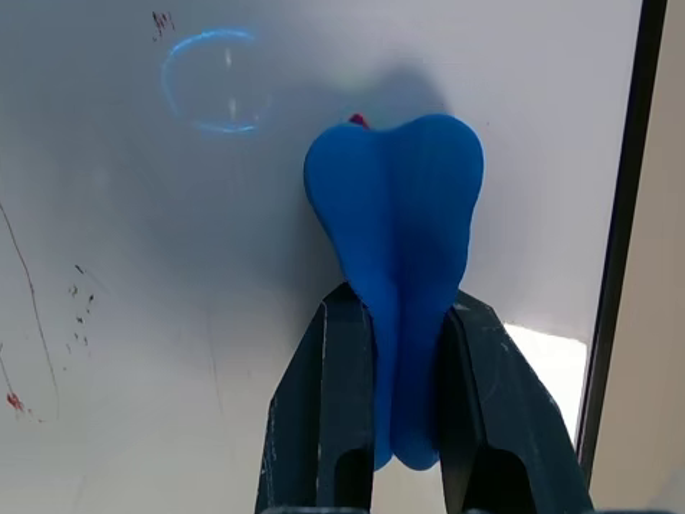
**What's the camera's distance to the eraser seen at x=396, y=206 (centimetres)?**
Looks like 10.8 centimetres.

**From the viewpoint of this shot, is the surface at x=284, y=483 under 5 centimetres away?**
no

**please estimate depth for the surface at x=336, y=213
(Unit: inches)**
About 4.2 inches from the camera.

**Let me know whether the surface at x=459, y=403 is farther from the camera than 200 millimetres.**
no

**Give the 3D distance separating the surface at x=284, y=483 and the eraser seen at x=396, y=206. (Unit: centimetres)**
5.5 centimetres

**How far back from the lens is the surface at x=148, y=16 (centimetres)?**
11.6 centimetres from the camera.

